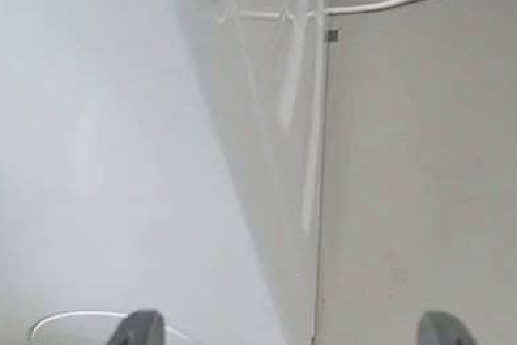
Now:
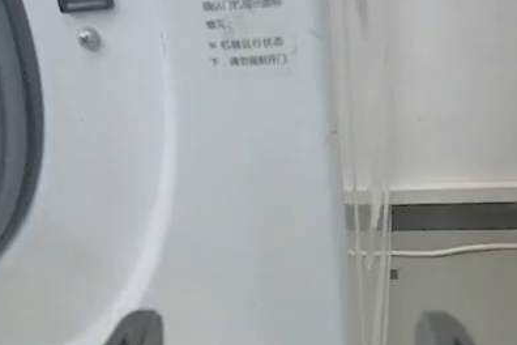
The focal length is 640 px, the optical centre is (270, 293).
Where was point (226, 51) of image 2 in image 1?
out of view
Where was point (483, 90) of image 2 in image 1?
out of view
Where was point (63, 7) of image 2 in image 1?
out of view
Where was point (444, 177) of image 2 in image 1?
out of view
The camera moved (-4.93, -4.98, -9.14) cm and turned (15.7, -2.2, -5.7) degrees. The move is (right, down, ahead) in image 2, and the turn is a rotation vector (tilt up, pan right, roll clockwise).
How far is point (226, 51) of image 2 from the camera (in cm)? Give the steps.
Same point in image 1: out of view, so can't triangulate
Estimated depth ~ 23.7 cm
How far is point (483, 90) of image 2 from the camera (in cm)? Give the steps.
Same point in image 1: out of view, so can't triangulate
Estimated depth ~ 76.4 cm
